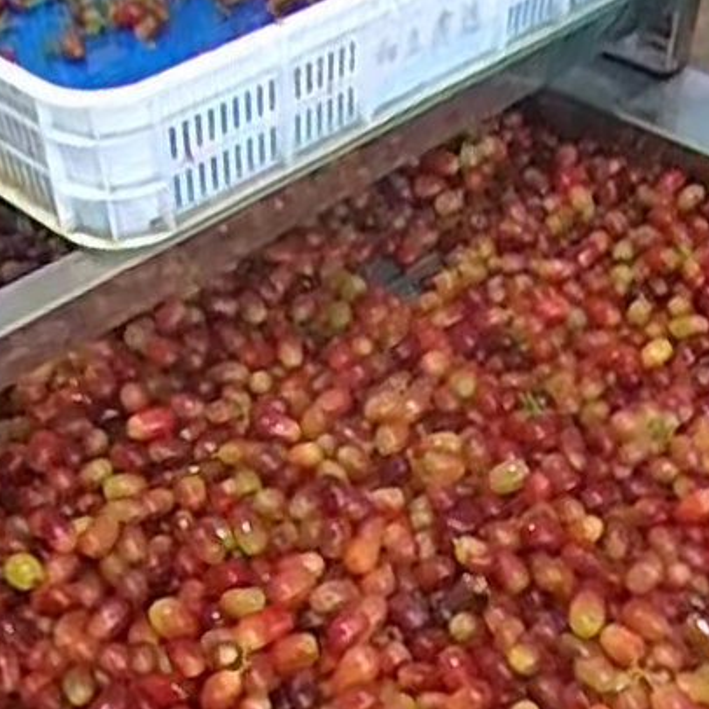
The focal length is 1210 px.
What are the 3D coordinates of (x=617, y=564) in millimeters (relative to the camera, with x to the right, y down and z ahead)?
(160, 128, 733)

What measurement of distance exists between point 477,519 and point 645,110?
503 mm

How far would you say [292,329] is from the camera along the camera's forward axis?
0.930 m

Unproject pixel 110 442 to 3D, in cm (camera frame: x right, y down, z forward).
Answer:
(-16.2, 5.9, 80.4)

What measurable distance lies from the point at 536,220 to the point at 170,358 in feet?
1.109

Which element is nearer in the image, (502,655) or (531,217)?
(502,655)

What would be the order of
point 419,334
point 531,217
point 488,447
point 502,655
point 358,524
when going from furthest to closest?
point 531,217, point 419,334, point 488,447, point 358,524, point 502,655

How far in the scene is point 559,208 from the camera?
102.0 centimetres

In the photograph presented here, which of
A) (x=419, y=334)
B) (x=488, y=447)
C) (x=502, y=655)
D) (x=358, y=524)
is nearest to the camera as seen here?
(x=502, y=655)

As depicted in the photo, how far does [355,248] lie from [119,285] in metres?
0.268

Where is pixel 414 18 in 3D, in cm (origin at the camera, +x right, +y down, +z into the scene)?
(4.0, -22.0, 80.8)

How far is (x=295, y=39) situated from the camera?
0.726 m

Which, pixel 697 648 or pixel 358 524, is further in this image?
pixel 358 524

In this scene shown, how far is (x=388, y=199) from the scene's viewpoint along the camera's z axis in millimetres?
1033

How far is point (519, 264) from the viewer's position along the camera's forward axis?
0.974 meters

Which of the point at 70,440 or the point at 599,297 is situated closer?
the point at 70,440

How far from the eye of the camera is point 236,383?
0.867 metres

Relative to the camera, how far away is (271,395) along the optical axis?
0.864m

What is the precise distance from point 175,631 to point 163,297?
255 mm

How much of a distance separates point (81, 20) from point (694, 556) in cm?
59.0

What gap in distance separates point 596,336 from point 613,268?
3.33 inches

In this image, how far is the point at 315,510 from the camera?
0.747m

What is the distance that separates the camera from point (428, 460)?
0.812m
